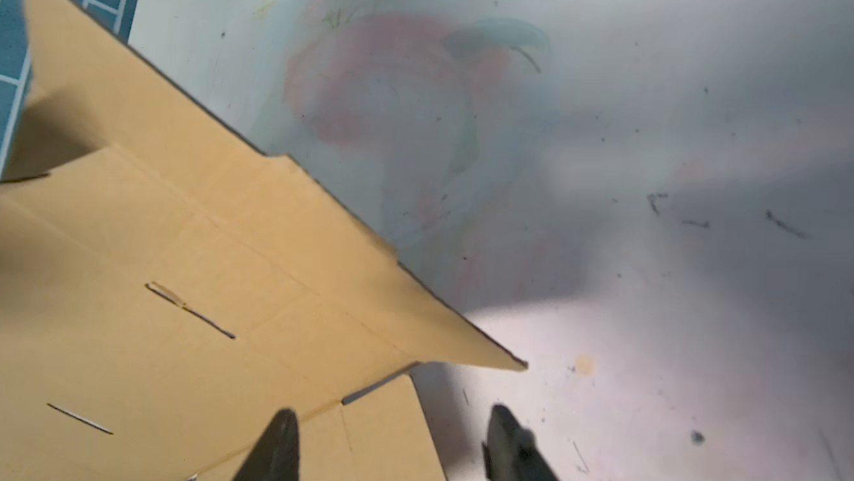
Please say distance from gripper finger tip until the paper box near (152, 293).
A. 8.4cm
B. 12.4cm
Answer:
B
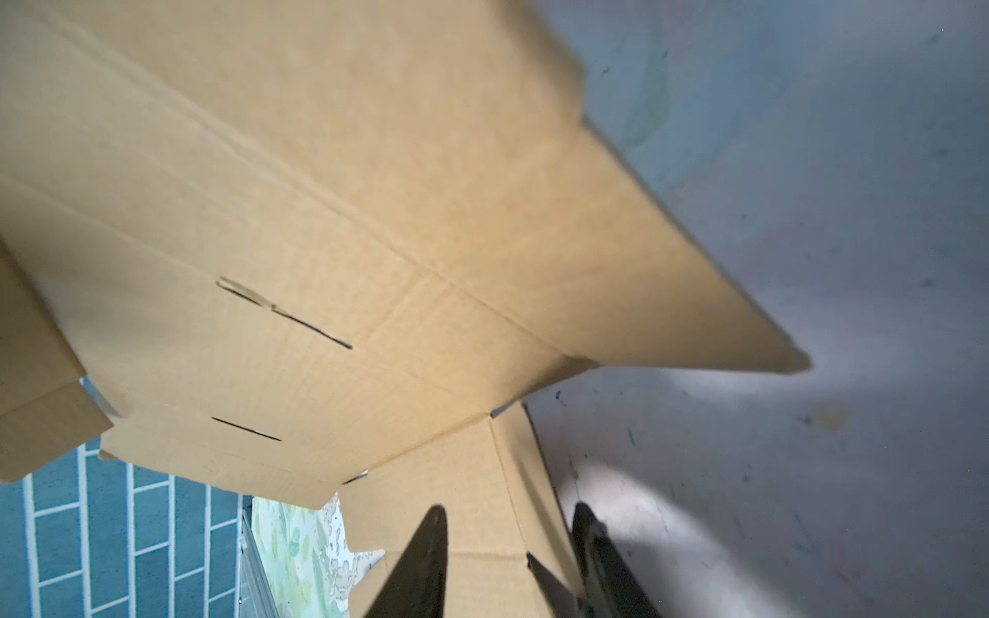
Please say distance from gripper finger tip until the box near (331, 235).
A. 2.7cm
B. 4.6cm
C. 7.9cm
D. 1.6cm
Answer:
C
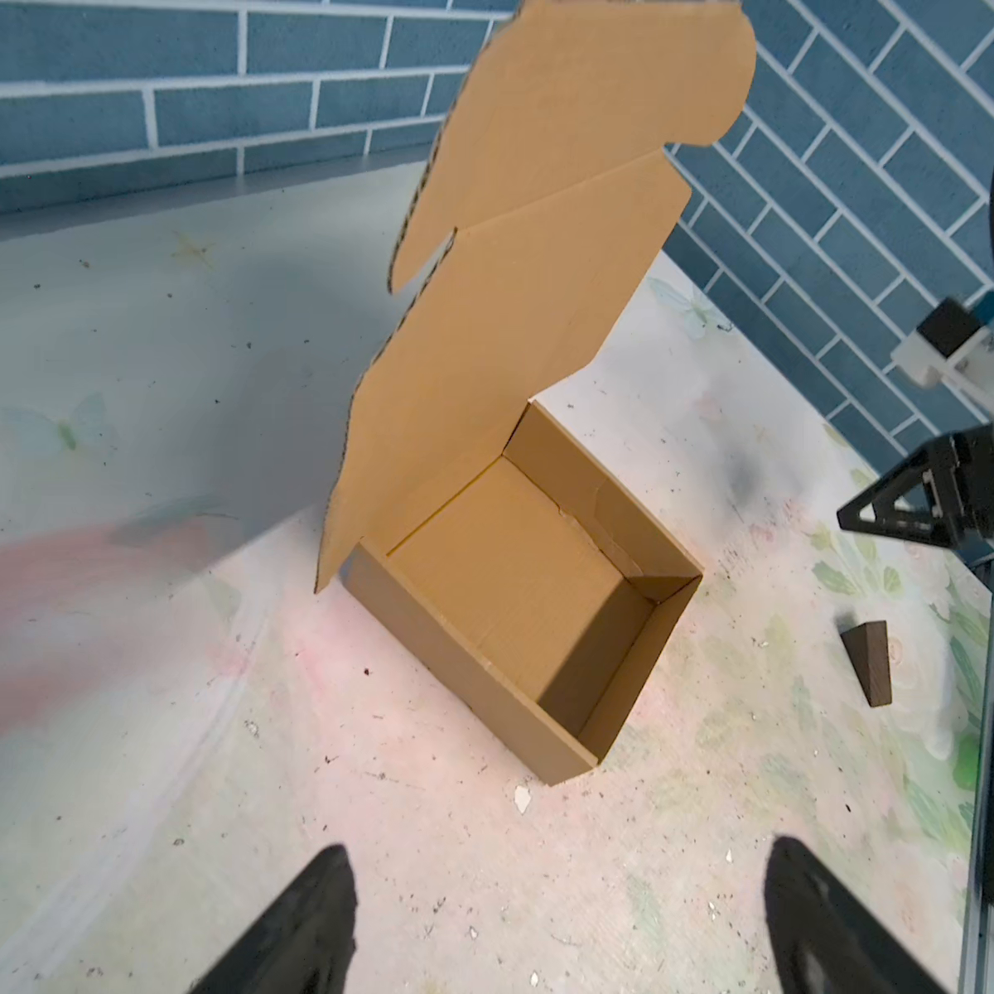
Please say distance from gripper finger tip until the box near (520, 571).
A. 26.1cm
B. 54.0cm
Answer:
A
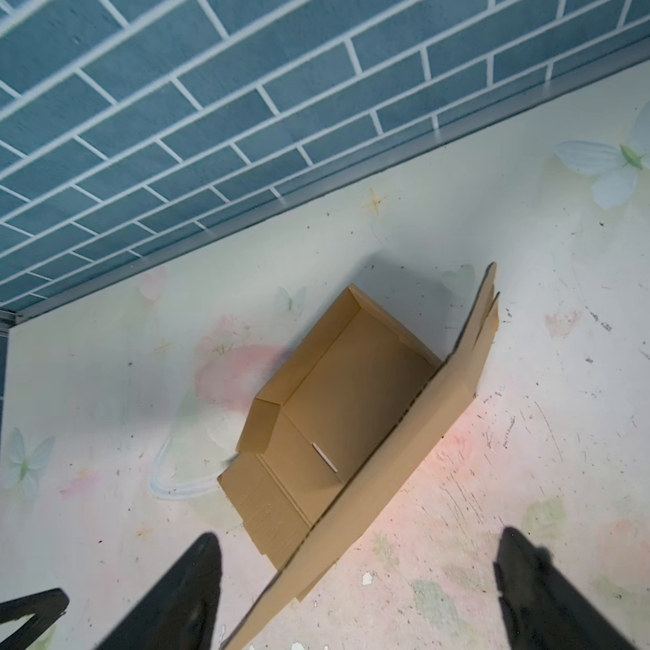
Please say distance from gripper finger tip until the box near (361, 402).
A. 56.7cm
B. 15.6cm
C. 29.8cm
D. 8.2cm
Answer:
C
